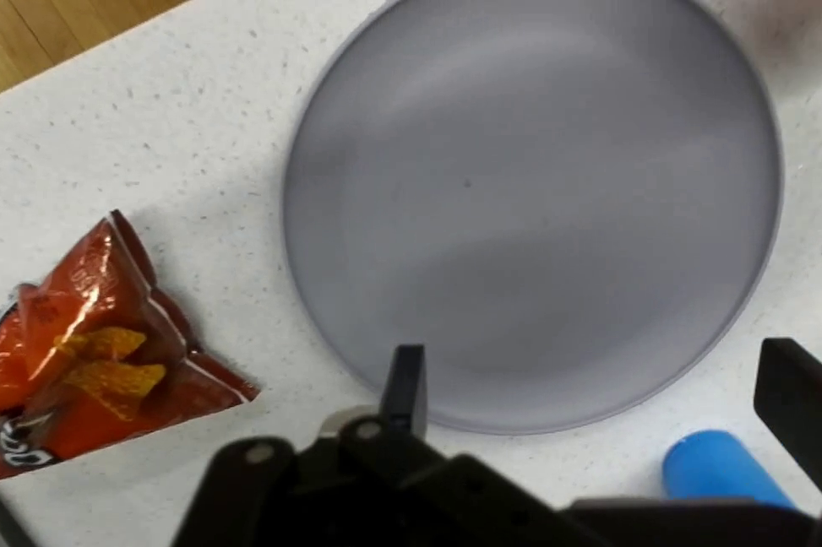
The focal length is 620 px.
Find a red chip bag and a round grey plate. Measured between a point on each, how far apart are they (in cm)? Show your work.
Red chip bag: pixel (89, 374), depth ≈ 30.4 cm
Round grey plate: pixel (532, 195), depth ≈ 33.0 cm
Difference across the image ≈ 24.0 cm
Depth difference = 33.0 − 30.4 = 2.6 cm
Straight-line distance = √(difference across the image² + depth difference²) = √(24.0² + 2.6²) = 24.1 cm
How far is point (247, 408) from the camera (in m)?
0.382
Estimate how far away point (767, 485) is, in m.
0.374
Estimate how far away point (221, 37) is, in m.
0.288
